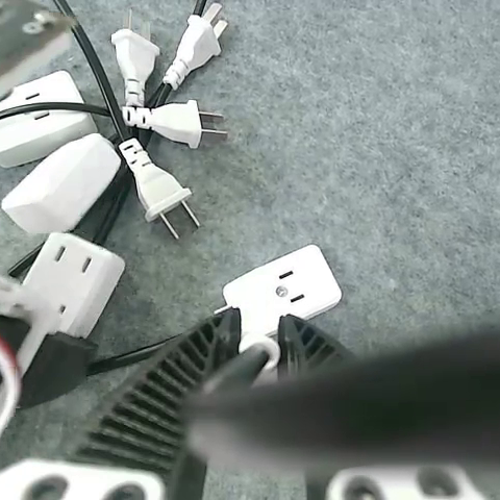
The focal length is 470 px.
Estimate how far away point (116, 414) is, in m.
0.091
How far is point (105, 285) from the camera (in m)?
0.206
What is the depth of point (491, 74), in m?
0.306
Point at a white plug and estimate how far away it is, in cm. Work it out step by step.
Location: (49, 202)
Endpoints: (22, 228), (110, 143)
Size in pixels = sqrt((110 - 22)**2 + (228 - 143)**2) = 122 px
True size ~ 5.5 cm
Distance = focal length * true size / size in pixels = 470 * 5.5 / 122 = 21.2 cm
